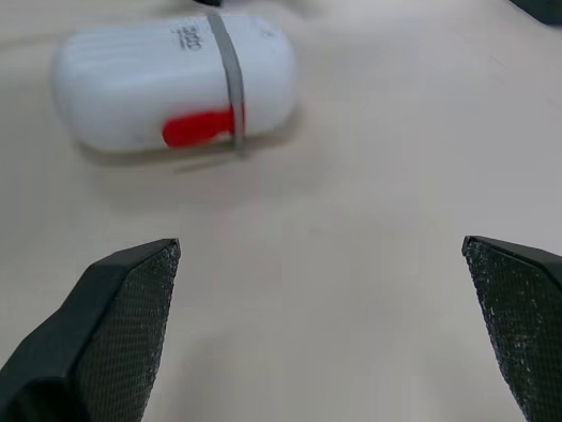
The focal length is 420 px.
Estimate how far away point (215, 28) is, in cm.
19.4
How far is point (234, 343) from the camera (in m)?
0.105
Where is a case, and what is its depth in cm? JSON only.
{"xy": [176, 79], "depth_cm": 17.0}
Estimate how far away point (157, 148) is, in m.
0.187
